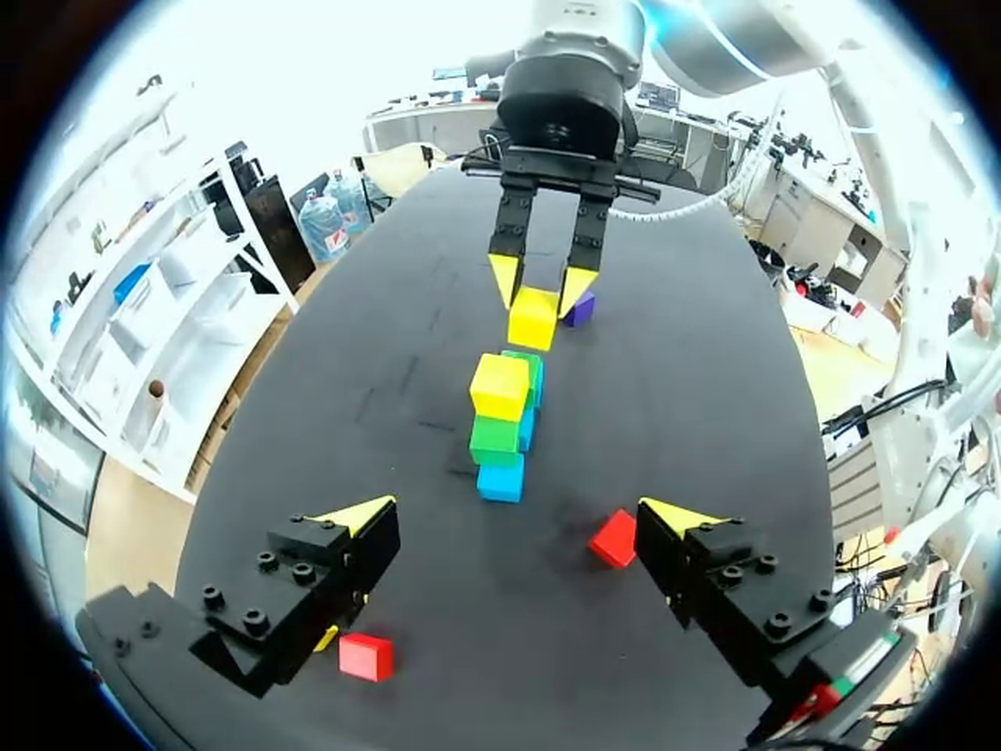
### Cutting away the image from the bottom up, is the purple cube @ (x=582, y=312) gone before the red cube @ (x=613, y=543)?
no

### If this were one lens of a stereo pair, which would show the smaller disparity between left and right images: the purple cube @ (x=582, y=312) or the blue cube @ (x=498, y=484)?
the purple cube

